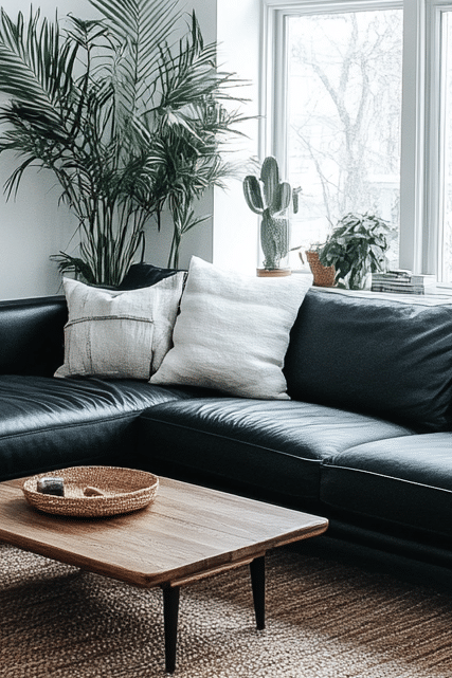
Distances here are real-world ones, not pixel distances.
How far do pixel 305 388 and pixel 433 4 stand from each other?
1.71m

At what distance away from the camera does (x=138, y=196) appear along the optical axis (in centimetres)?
547

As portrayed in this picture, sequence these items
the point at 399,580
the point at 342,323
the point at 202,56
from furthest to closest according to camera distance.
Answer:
the point at 202,56
the point at 342,323
the point at 399,580

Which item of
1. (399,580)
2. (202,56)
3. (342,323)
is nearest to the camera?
(399,580)

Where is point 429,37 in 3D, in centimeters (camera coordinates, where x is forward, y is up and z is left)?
(512, 122, -82)

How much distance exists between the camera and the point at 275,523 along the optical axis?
10.7 feet

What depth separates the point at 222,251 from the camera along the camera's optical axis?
18.6 feet

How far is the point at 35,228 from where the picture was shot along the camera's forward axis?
5.65 m

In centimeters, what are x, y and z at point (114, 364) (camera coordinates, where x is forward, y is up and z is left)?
(470, -9, 41)

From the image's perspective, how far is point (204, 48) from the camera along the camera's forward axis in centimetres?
548

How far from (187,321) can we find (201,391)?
0.27m

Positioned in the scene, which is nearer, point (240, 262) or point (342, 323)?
point (342, 323)

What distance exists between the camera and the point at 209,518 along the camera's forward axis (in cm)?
331

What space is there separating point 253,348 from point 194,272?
1.37 feet

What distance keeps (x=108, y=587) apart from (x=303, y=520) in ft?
2.36

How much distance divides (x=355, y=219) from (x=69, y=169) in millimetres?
1375

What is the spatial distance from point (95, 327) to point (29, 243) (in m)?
1.06

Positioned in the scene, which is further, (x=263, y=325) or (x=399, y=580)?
(x=263, y=325)

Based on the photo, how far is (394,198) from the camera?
5314mm

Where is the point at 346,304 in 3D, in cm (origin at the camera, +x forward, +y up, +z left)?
(460, 13, -44)

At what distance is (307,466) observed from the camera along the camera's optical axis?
3.76 meters

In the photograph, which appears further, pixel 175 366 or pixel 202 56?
pixel 202 56

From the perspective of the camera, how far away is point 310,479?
148 inches
